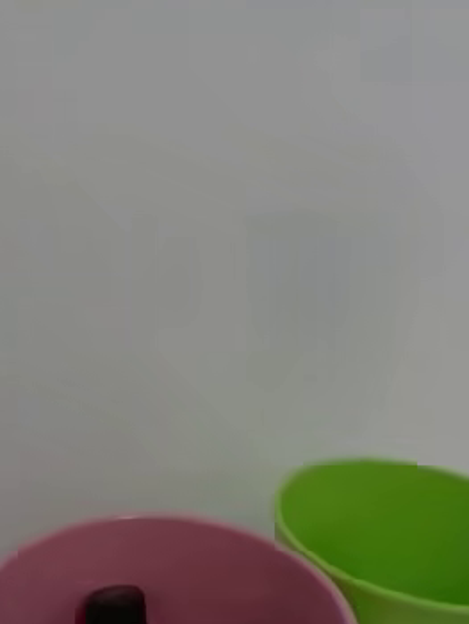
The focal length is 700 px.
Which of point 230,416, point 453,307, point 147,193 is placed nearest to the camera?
point 147,193

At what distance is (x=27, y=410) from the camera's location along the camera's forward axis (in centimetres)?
39.4

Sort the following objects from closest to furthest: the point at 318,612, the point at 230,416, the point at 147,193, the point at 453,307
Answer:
1. the point at 318,612
2. the point at 147,193
3. the point at 230,416
4. the point at 453,307

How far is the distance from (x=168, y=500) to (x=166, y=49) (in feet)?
0.93

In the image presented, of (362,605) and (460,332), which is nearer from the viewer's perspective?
(362,605)

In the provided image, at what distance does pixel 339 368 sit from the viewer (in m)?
0.53

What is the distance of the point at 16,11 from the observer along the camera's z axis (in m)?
0.35

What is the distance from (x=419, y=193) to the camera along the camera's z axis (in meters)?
0.54

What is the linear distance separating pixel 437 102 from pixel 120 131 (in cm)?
25.5

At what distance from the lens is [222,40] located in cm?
41.5

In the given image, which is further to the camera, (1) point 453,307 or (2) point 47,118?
(1) point 453,307

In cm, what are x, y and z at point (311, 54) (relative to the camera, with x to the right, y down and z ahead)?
(4.8, -16.1, 45.1)

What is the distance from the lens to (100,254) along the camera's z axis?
398mm

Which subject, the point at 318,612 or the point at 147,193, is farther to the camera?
the point at 147,193

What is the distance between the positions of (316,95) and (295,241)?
94 millimetres

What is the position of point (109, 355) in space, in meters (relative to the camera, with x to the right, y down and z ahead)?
(-0.075, 0.026, 0.417)

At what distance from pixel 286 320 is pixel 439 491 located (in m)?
0.15

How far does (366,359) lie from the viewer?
1.801ft

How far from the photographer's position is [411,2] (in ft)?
1.59

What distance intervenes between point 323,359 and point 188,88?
0.22 m

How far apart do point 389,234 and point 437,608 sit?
29.1 centimetres

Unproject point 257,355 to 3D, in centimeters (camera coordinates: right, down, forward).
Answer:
(1.6, 3.1, 48.3)

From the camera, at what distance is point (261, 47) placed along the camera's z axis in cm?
43.0
